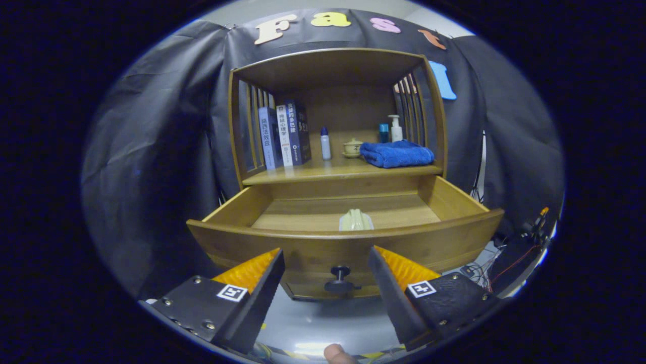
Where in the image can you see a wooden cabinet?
[333,167]

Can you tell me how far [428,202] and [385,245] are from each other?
0.373 metres

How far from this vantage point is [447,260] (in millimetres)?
165

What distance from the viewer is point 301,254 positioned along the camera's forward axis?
173 millimetres

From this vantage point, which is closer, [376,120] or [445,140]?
[445,140]

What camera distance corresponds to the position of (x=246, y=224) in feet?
1.273

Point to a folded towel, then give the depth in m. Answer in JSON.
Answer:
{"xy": [397, 153], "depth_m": 0.401}

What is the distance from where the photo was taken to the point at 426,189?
0.446 meters

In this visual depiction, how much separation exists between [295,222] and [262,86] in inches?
21.50

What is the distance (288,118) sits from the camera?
0.527 meters

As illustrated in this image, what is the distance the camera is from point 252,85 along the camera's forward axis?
0.401 metres

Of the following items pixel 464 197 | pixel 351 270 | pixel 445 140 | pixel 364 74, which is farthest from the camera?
pixel 364 74

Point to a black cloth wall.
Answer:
(166, 141)

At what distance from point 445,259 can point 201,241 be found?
37.9 centimetres

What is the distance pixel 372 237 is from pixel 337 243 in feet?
0.116

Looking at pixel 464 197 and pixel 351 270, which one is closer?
pixel 351 270

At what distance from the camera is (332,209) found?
48.8 cm

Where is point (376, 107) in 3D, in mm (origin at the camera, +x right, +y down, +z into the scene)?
(223, -419, 637)

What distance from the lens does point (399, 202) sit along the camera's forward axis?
0.483 meters

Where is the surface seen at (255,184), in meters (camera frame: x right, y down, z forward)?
(-0.202, -0.014, 0.440)
